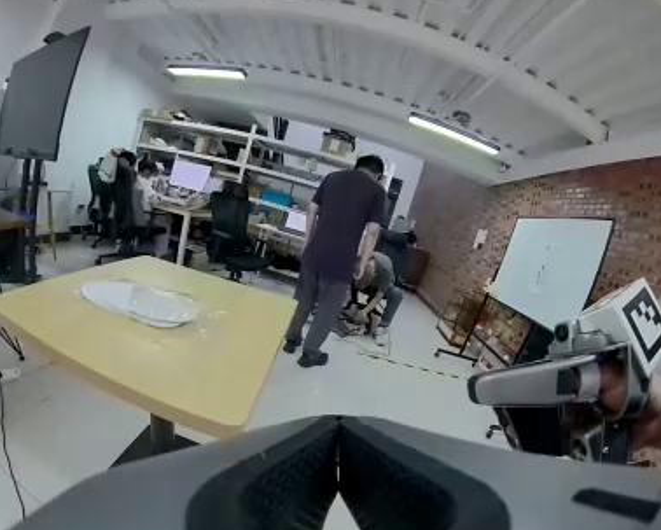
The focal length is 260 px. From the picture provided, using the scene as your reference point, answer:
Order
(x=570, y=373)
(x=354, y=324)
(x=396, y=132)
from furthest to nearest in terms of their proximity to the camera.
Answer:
1. (x=396, y=132)
2. (x=354, y=324)
3. (x=570, y=373)

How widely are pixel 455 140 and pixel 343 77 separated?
76.27 inches

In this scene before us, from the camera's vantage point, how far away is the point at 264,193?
143.09 inches

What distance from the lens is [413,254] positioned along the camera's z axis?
231.91 inches

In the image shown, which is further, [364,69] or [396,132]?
[396,132]

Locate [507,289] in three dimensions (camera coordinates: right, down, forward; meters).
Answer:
(1.740, 0.215, 2.289)

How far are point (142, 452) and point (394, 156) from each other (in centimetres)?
607.8

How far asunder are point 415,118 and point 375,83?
32.57 inches

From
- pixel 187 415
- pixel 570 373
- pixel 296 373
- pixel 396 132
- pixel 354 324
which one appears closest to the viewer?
pixel 570 373

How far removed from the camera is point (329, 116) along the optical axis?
149.34 inches

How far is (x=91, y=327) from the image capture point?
0.396m

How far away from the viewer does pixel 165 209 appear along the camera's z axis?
8.442 ft

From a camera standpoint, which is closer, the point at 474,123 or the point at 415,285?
the point at 474,123

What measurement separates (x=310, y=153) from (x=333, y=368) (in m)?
2.842

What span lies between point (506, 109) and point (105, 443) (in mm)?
4351

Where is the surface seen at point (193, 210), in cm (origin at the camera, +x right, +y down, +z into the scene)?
(-152.2, -62.1, 274.6)

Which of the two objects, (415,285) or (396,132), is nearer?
(396,132)

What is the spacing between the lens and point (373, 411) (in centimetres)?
156.4

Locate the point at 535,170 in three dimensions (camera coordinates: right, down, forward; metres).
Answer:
(2.709, -1.309, 2.912)

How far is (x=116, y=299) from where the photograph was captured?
0.524 m

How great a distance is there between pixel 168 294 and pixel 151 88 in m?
4.689

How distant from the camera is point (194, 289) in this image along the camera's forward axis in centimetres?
74.3

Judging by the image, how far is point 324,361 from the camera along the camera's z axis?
195.2cm
